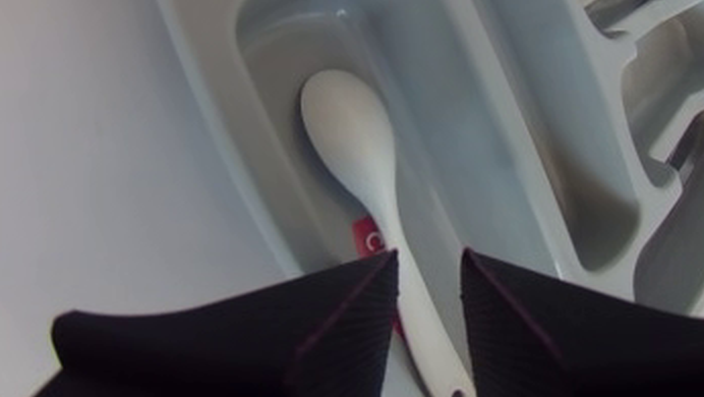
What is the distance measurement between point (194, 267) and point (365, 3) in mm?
91

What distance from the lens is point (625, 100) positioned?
0.218 meters

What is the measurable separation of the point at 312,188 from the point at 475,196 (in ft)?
0.164

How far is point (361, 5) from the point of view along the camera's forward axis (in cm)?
13.1

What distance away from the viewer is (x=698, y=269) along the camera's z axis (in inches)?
7.14

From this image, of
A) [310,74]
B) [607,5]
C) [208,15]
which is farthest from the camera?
[607,5]

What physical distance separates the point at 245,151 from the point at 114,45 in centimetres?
5.6

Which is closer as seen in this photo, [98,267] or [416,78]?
[98,267]

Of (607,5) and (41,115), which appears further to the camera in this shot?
(607,5)

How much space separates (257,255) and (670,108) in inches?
9.54

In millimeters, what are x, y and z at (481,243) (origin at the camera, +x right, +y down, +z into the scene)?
(42, 15, 148)

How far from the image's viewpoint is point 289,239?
102 mm

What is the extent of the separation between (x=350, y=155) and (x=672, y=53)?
0.896 feet

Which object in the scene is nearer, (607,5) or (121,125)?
(121,125)

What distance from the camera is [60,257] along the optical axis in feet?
0.344

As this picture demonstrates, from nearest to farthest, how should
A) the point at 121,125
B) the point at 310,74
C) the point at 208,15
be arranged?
the point at 208,15 < the point at 121,125 < the point at 310,74

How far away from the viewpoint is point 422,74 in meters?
0.130

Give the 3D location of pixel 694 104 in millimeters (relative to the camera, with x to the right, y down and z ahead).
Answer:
(212, -54, 227)

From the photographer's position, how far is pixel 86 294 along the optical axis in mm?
108

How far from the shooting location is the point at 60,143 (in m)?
0.106

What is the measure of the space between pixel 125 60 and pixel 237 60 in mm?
43

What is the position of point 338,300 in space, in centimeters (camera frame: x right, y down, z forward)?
(-0.2, 1.5, 6.9)

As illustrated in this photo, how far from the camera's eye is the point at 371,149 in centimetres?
13.3
